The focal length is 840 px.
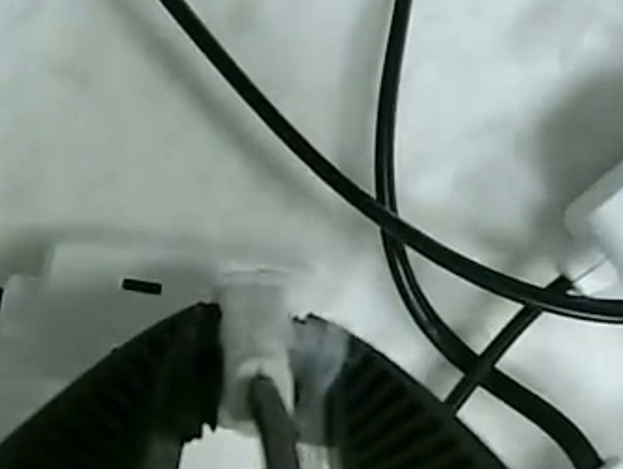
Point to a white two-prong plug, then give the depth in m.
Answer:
[251, 293], 0.134 m

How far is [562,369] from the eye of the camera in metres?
0.16

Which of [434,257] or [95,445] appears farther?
[434,257]

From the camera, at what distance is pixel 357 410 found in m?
0.11

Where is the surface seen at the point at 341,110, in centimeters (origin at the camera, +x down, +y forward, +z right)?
(-2.5, 16.7, 0.6)

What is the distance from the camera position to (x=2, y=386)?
0.16 meters

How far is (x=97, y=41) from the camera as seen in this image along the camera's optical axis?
16.5cm

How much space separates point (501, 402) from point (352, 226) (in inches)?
1.76

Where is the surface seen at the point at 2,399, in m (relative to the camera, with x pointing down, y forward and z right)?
(0.031, 0.158, -0.058)

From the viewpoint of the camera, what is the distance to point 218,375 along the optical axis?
12.6 cm

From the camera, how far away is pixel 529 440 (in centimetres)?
16.3

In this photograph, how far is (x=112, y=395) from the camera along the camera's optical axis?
11.2 cm

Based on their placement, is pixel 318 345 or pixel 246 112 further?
pixel 246 112

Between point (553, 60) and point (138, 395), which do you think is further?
point (553, 60)

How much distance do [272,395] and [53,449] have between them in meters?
0.03

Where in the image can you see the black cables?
[305,151]

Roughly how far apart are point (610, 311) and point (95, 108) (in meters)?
0.10

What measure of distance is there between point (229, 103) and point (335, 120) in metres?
0.02

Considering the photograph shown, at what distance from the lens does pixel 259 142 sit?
0.17 meters
